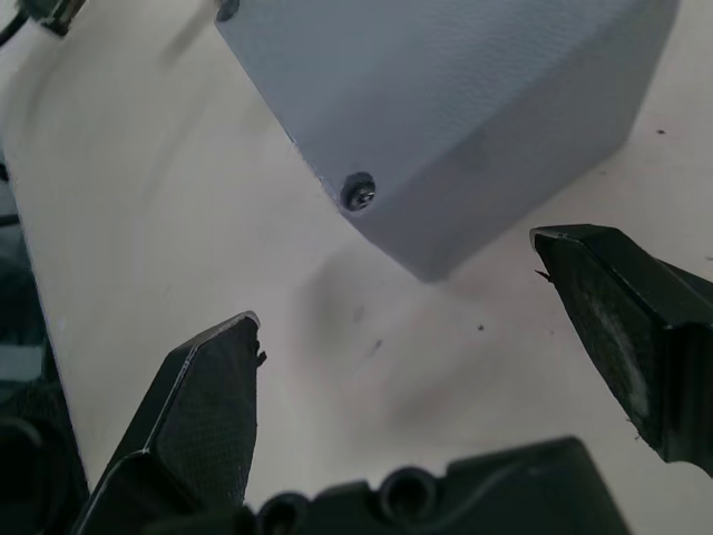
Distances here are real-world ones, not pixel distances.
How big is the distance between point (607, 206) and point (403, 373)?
68mm

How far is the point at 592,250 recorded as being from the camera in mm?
75

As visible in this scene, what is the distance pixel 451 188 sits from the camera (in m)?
0.083

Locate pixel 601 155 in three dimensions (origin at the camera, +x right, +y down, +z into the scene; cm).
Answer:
(6.2, -2.7, 10.9)

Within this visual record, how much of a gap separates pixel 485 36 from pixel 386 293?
0.226 ft

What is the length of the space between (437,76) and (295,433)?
92 mm

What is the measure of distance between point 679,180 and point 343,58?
8.8 centimetres

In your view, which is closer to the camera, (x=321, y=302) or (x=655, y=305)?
(x=655, y=305)

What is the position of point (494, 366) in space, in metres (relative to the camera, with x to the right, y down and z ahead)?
(0.034, 0.025, 0.109)

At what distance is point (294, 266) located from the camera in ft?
0.433

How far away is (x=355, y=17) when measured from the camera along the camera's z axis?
0.278 feet

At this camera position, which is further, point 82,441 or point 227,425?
point 82,441

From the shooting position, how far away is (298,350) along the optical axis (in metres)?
0.123

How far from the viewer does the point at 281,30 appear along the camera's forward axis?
0.095m

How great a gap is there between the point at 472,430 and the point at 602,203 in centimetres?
6.6

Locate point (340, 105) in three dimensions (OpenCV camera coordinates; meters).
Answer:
(-0.003, -0.030, 0.083)

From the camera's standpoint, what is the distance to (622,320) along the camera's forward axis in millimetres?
70

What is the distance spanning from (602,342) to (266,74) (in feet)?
0.283

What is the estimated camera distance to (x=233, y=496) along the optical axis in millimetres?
76

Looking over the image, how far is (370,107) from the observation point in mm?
80
